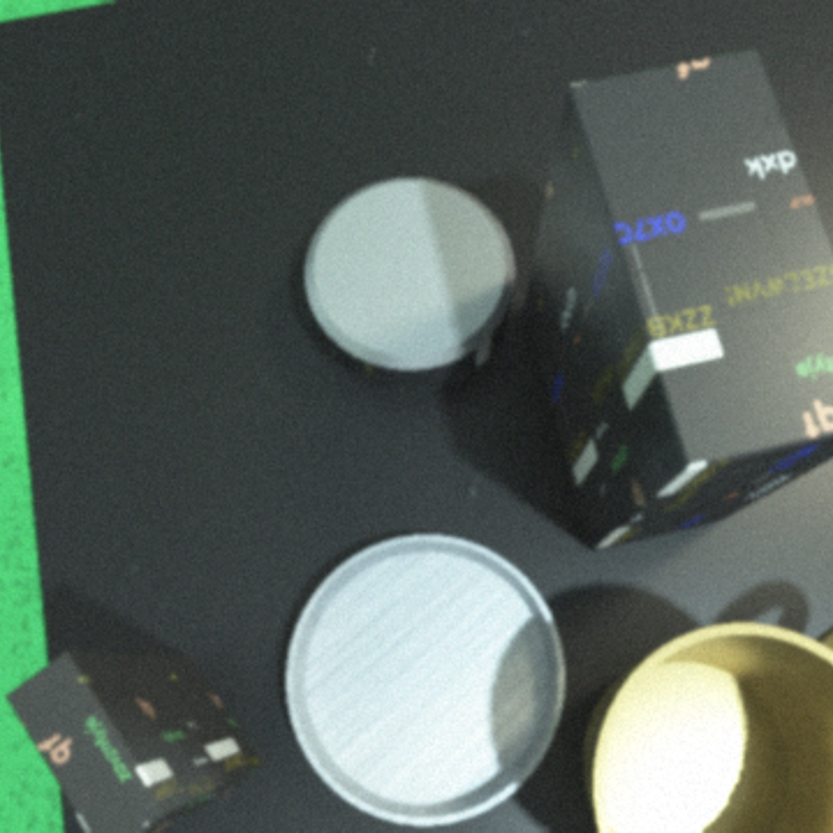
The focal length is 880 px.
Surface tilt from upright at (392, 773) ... 90 degrees
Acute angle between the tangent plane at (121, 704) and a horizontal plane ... 90 degrees
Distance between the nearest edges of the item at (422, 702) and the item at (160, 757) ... 1.9 cm
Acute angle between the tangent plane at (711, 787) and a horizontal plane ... 0 degrees
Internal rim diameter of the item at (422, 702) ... 9.9 cm
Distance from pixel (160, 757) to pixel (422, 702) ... 11.8 cm
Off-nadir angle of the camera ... 16 degrees
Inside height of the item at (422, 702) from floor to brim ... 1.3 cm
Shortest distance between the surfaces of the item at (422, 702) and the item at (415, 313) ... 6.3 cm
